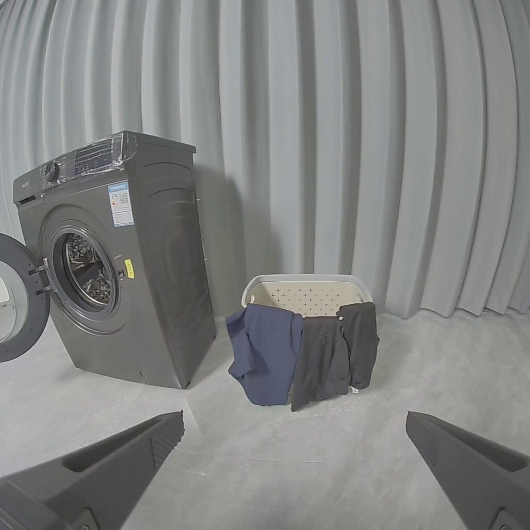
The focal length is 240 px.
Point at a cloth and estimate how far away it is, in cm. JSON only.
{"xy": [265, 335], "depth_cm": 65.5}
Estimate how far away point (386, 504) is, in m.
0.457
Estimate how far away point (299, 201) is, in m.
1.000
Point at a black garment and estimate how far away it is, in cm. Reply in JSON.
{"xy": [357, 317], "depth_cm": 63.5}
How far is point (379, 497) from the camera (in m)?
0.476
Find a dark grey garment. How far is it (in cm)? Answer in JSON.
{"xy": [323, 361], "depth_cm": 68.0}
